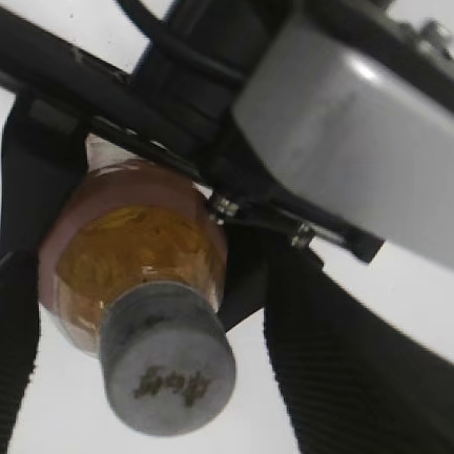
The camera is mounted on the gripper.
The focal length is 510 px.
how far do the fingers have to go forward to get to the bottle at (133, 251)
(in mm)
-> 14 millimetres.
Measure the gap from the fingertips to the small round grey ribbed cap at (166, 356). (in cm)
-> 1.9 centimetres.
